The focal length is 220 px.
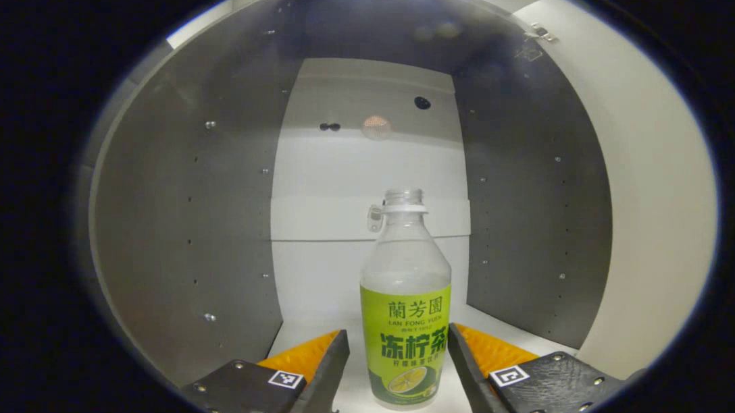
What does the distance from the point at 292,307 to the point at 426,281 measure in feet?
0.948

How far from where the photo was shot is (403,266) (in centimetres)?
11.3

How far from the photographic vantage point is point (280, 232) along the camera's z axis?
31.8 centimetres

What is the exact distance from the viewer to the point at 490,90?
0.284 m

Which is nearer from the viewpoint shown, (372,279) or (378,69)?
(372,279)

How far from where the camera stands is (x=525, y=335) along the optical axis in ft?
0.615

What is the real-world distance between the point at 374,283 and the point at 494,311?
30.3cm

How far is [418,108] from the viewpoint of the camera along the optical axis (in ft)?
1.304

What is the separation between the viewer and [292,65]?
307mm

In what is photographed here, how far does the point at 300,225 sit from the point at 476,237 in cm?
30.5

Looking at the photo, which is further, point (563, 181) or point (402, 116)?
point (402, 116)

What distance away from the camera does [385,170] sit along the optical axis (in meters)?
0.364

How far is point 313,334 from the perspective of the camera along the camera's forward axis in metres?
0.280

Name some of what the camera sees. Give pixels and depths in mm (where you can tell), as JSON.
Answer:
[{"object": "cabinet", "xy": [189, 225]}, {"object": "bottle", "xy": [405, 307], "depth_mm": 104}]

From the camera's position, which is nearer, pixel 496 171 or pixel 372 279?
pixel 372 279

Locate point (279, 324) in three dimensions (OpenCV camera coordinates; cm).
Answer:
(-15.1, 21.5, 28.3)

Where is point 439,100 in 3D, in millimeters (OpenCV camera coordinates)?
(153, -274, 410)

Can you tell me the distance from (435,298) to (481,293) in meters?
0.295
